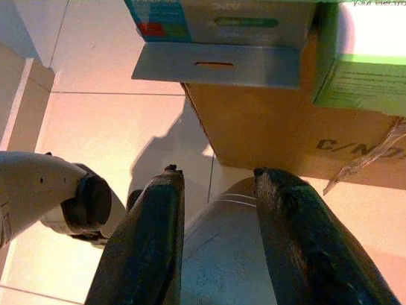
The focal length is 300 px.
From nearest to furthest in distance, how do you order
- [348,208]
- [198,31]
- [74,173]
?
[198,31] < [74,173] < [348,208]

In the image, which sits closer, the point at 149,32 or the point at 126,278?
the point at 126,278

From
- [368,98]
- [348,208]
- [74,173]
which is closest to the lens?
[368,98]

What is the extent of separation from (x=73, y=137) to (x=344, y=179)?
0.69 m

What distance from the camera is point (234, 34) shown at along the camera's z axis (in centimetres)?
20.8

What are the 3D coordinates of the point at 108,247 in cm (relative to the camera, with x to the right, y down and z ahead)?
(-2.2, 2.2, 6.7)

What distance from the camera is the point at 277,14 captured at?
0.588ft

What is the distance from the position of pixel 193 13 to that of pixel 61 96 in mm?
779

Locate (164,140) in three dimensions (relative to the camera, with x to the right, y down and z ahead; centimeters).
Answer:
(-9.5, -2.8, 74.2)

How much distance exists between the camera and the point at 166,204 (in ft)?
0.23

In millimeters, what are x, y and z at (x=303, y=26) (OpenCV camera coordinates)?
(64, -81, 187)

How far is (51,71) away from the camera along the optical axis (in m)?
0.86

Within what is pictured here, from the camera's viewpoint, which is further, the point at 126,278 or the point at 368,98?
the point at 368,98

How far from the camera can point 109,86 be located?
81.6 centimetres

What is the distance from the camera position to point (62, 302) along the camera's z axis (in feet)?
2.29

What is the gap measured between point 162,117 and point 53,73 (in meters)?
0.40

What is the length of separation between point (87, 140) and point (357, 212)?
68.7 centimetres

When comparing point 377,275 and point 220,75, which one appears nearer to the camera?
point 377,275

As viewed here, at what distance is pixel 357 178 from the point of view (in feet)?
1.91

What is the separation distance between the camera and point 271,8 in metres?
0.17

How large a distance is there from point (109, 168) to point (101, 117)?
0.485ft

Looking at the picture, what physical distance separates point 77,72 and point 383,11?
2.819 feet

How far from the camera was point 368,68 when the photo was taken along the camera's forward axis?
15.2cm
